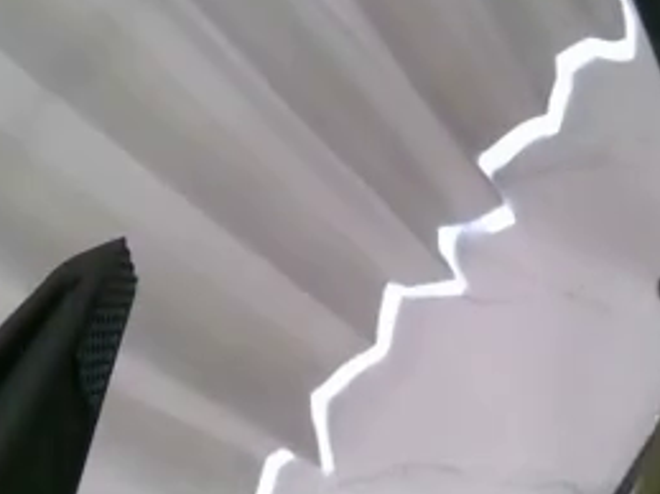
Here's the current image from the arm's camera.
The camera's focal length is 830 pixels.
Question: How far into the scene is the point at (592, 3), counting from the camera?
Answer: 1.57 metres.

Question: Let me know whether the point at (658, 105) is farther from the camera than 0.6 metres. Answer yes or no.
Answer: Yes.

Question: How far away from the viewer does the point at (490, 82) sit?
Answer: 1.51 metres.

Question: How far does the point at (401, 36) lie from the point of view of this shot?
Answer: 1.34 metres.

Question: Depth reading at the point at (200, 411)?
Answer: 1.34 metres.

Question: How far from the camera would you say the point at (391, 39) is?
Answer: 1.33 metres.

